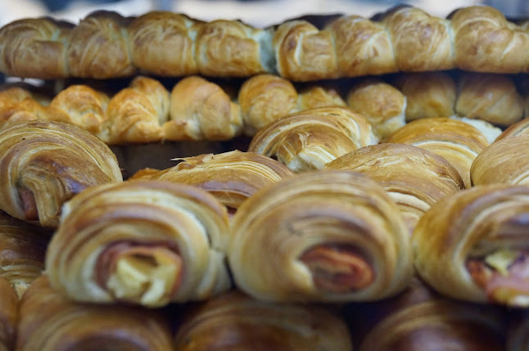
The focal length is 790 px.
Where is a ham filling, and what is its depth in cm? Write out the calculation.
Location: (140, 272)
Opposite edges: (97, 267), (181, 276)
Size in the image = sqrt((181 - 97)^2 + (276 - 267)^2) = 84 px
Real size ≈ 4.0 cm
Depth = focal length * real size / size in the image = 790 * 4.0 / 84 = 37.6 cm
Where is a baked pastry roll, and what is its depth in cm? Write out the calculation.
Location: (321, 240)
Opposite edges: (229, 242), (408, 239)
Size in the image = sqrt((408 - 229)^2 + (242 - 239)^2) = 179 px
Real size ≈ 8.5 cm
Depth = focal length * real size / size in the image = 790 * 8.5 / 179 = 37.5 cm
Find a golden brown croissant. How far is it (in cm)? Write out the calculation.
Location: (139, 244)
Opposite edges: (47, 250), (228, 239)
Size in the image = sqrt((228 - 47)^2 + (250 - 239)^2) = 181 px
Real size ≈ 8.5 cm
Depth = focal length * real size / size in the image = 790 * 8.5 / 181 = 37.1 cm
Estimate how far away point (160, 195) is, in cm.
38.5
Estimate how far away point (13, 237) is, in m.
0.538
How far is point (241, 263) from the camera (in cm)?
38.3
